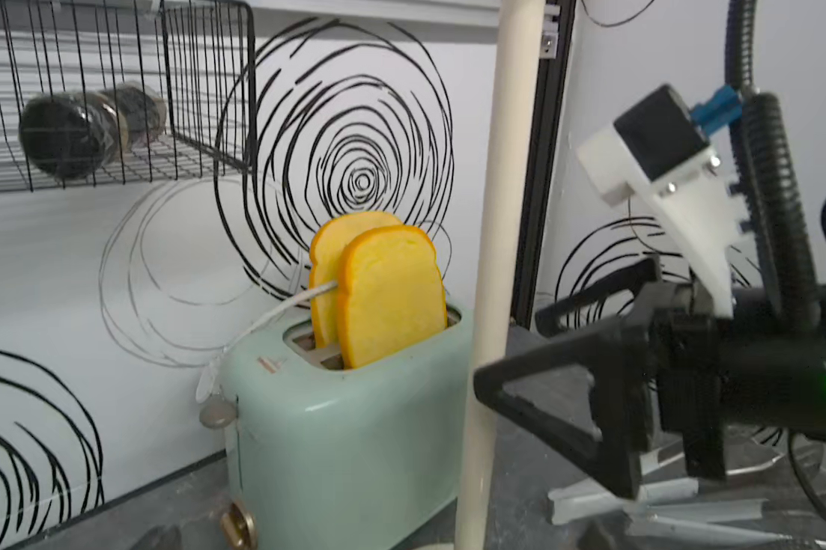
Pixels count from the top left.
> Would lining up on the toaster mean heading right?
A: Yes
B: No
B
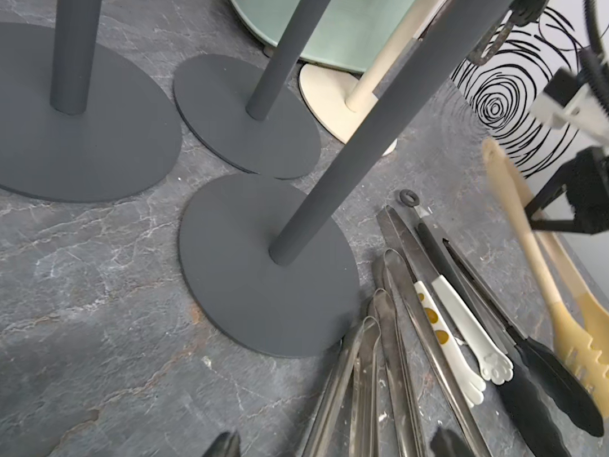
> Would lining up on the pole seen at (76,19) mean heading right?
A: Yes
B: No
B
